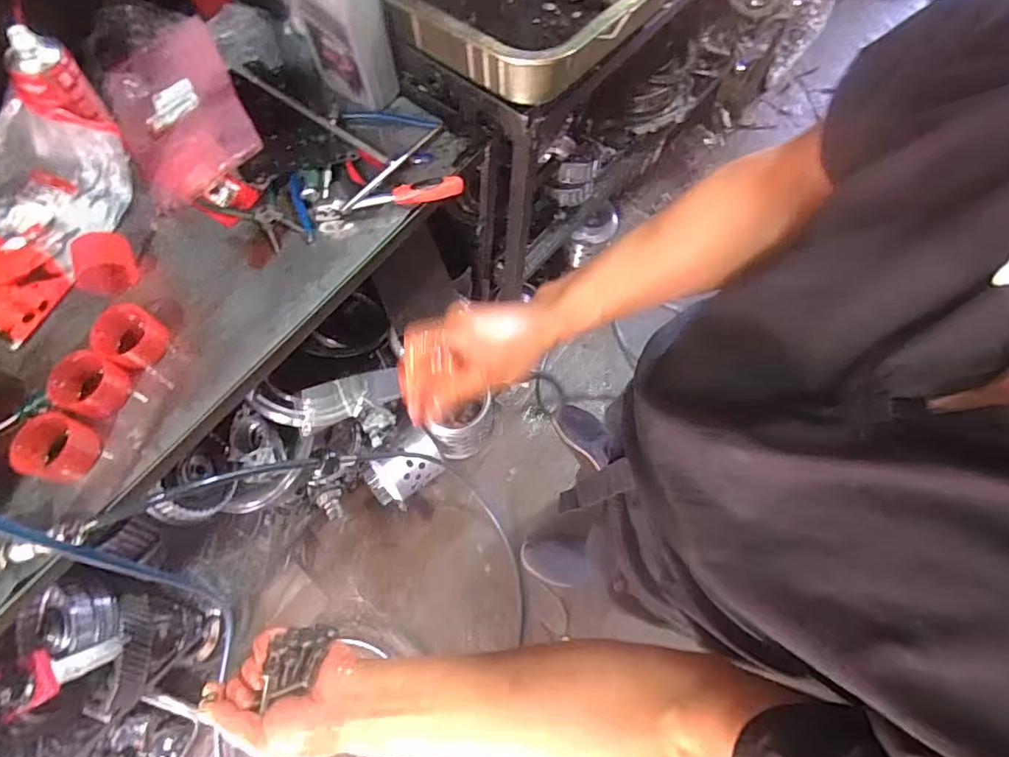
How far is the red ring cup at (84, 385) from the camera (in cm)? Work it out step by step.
Endpoints: (53, 368), (122, 408)
Real span ≈ 9.3 cm
Span in the image = sqrt((122 - 53)^2 + (408 - 368)^2) = 80 px
Focal length ≈ 560 px
Depth = focal length * real span / span in the image = 560 * 9.3 / 80 = 65.1 cm
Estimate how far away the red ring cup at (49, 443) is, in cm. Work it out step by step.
Endpoints: (7, 448), (103, 448)
Real span ≈ 10.4 cm
Span in the image = 103 - 7 = 96 px
Depth = focal length * real span / span in the image = 560 * 10.4 / 96 = 60.7 cm
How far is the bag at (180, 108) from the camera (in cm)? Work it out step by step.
Endpoints: (116, 8), (204, 198)
Real span ≈ 29.9 cm
Span in the image = sqrt((204 - 116)^2 + (198 - 8)^2) = 209 px
Depth = focal length * real span / span in the image = 560 * 29.9 / 209 = 80.1 cm
